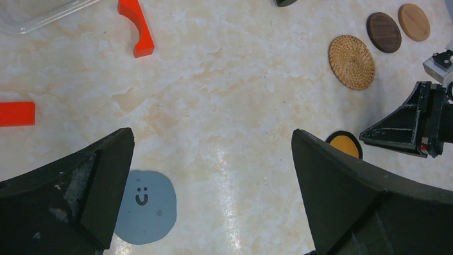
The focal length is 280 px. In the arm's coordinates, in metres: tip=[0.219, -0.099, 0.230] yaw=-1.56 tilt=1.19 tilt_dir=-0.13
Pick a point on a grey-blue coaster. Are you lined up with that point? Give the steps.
Grey-blue coaster: at (146, 218)
Going straight down, the gripper lands at: (151, 164)
Error right in the picture ≈ -0.002 m
Error up in the picture ≈ -0.063 m
Picture right, in the arm's axes = (cos(yaw), sin(yaw)) = (cos(-1.56), sin(-1.56)) = (0.011, -1.000)
Picture up, in the arm's axes = (-sin(yaw), cos(yaw)) = (1.000, 0.011)
Move = error right × picture right + error up × picture up = -0.002 × (0.011, -1.000) + (-0.063) × (1.000, 0.011) = (-0.063, 0.001) m
Target = tip + move = (0.219, -0.099) + (-0.063, 0.001) = (0.156, -0.098) m
Length of the move = √((-0.063)² + 0.001²) = 0.063 m
Lined up (within 0.02 m)? 0.063 ≥ 0.02, so no
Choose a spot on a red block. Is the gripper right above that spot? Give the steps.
Red block: at (8, 114)
Going straight down, the gripper lands at: (151, 164)
Error right in the picture ≈ -0.158 m
Error up in the picture ≈ 0.048 m
Picture right, in the arm's axes = (cos(yaw), sin(yaw)) = (cos(-1.56), sin(-1.56)) = (0.011, -1.000)
Picture up, in the arm's axes = (-sin(yaw), cos(yaw)) = (1.000, 0.011)
Move = error right × picture right + error up × picture up = -0.158 × (0.011, -1.000) + 0.048 × (1.000, 0.011) = (0.046, 0.159) m
Target = tip + move = (0.219, -0.099) + (0.046, 0.159) = (0.265, 0.060) m
Length of the move = √(0.046² + 0.159²) = 0.166 m
Lined up (within 0.02 m)? 0.166 ≥ 0.02, so no
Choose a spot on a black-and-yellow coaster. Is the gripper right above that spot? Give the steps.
Black-and-yellow coaster: at (342, 140)
Going straight down, the gripper lands at: (151, 164)
Error right in the picture ≈ 0.314 m
Error up in the picture ≈ 0.046 m
Picture right, in the arm's axes = (cos(yaw), sin(yaw)) = (cos(-1.56), sin(-1.56)) = (0.011, -1.000)
Picture up, in the arm's axes = (-sin(yaw), cos(yaw)) = (1.000, 0.011)
Move = error right × picture right + error up × picture up = 0.314 × (0.011, -1.000) + 0.046 × (1.000, 0.011) = (0.049, -0.313) m
Target = tip + move = (0.219, -0.099) + (0.049, -0.313) = (0.268, -0.412) m
Length of the move = √(0.049² + (-0.313)²) = 0.317 m
Lined up (within 0.02 m)? 0.317 ≥ 0.02, so no
